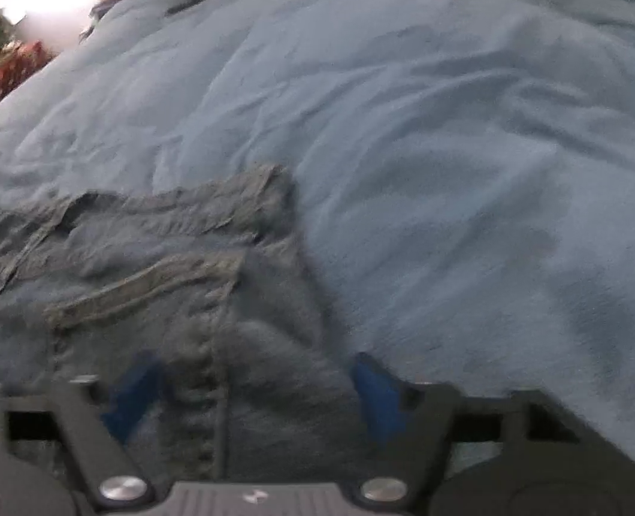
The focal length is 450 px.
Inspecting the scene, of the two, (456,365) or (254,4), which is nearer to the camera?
(456,365)

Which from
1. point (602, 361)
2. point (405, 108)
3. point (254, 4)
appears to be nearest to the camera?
point (602, 361)

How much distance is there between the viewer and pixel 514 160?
27.6 cm

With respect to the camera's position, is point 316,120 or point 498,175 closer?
point 498,175

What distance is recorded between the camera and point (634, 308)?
179 millimetres

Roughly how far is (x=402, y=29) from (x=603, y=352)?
1.314 ft

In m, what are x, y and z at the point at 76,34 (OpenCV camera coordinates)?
(-1.381, -1.338, 2.086)

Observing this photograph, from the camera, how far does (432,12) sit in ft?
1.54

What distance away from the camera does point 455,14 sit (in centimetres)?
46.6

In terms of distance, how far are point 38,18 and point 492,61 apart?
8.977 ft

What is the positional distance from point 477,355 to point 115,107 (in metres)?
0.55

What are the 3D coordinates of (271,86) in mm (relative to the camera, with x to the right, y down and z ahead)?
(-42, -171, 414)

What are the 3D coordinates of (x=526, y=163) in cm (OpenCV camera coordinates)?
(14.3, -6.3, 27.2)

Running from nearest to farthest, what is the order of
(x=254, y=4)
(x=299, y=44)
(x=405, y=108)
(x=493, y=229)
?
(x=493, y=229), (x=405, y=108), (x=299, y=44), (x=254, y=4)

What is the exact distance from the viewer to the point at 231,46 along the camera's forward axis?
1.894 feet

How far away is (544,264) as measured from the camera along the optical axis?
0.21m

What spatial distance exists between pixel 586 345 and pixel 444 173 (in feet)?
0.46

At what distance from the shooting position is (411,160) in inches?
11.06

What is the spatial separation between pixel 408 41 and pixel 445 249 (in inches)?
11.65

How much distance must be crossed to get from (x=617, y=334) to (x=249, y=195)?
8.97 inches

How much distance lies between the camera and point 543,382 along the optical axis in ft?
0.57

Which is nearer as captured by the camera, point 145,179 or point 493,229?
point 493,229

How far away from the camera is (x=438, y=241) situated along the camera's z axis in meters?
0.23
